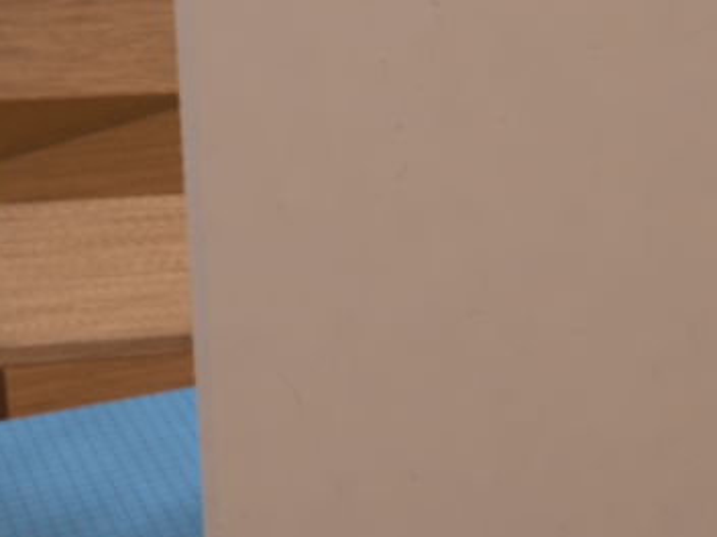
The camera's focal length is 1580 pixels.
Prompt: If I'm looking through this camera, how far away is the point at (398, 464)? (in cm)
Response: Around 36.7 cm.

Prompt: What's the depth to the point at (406, 261)? (in cm)
Response: Around 34.9 cm.

Prompt: Now find how far the point at (280, 314) is from the point at (404, 297). (in cm)
Response: Around 2.8 cm.

